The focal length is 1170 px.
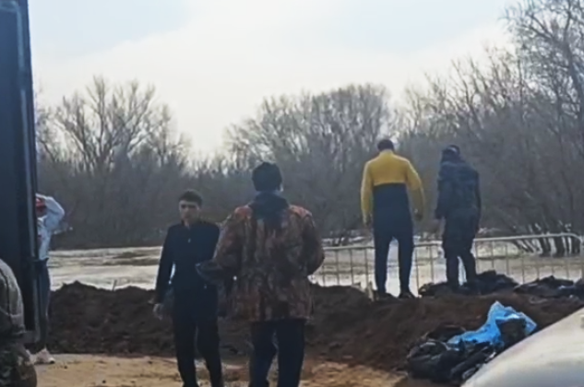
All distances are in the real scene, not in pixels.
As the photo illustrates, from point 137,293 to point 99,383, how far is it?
3701mm

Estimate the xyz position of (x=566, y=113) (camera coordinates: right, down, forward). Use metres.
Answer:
(5.74, -1.67, 24.46)

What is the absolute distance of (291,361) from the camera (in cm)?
746

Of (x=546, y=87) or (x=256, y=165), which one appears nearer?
(x=256, y=165)

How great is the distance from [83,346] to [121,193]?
3682cm

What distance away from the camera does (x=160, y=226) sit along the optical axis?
48.7 m

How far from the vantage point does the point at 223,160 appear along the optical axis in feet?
189

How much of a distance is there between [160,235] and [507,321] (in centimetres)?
3845

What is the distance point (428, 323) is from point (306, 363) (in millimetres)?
1244

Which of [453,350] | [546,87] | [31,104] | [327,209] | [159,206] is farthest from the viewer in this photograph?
[159,206]

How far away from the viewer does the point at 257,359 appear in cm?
753

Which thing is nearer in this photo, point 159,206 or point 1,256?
point 1,256

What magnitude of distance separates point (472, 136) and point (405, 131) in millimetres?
26529

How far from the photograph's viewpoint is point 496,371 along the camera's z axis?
7.51 metres

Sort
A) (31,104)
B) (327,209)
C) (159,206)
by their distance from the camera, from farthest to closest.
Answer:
(159,206), (327,209), (31,104)

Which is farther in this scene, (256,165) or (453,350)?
(453,350)

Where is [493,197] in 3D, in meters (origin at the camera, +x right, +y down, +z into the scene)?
(4.26, 0.09, 24.68)

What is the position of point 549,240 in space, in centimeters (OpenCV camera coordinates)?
(427, 79, 1929)

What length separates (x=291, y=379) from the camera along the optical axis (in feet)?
24.4

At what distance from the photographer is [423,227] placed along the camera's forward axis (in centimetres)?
1784

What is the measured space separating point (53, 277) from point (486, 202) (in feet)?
30.9

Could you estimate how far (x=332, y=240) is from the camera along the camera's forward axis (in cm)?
3430

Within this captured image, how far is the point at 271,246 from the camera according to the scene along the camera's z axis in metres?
7.33
